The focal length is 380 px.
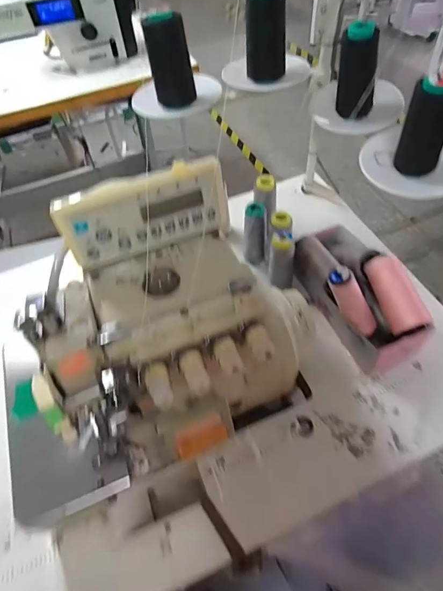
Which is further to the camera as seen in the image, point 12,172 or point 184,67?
point 12,172

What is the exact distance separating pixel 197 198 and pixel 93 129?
7.404 feet

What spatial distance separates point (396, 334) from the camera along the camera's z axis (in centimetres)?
49.3

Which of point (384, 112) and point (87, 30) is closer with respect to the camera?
point (384, 112)

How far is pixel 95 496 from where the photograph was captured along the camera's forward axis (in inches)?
14.80

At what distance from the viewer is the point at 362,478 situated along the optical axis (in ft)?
1.51

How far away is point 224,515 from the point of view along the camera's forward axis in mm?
441

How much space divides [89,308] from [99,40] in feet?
3.97

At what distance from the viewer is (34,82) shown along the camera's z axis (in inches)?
53.54

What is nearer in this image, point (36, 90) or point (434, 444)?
point (434, 444)

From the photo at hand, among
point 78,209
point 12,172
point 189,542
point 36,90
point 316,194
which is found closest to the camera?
point 78,209

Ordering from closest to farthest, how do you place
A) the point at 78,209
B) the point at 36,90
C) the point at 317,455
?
the point at 78,209
the point at 317,455
the point at 36,90

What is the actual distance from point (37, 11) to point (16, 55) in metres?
0.28

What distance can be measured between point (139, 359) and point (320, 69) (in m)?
0.50

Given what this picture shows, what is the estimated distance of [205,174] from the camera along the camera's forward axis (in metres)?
0.34

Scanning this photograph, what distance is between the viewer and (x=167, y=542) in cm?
43.1

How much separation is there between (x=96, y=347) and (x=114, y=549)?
25.8 centimetres

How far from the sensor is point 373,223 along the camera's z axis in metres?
1.72

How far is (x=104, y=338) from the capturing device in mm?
332

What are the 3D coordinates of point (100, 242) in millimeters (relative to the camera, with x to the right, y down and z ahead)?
(-111, -49, 350)

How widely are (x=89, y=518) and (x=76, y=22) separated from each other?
1.32 metres

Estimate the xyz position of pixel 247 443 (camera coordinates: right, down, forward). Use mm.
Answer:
(33, 184, 487)

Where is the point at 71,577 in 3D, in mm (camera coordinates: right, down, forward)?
(-159, 299, 421)
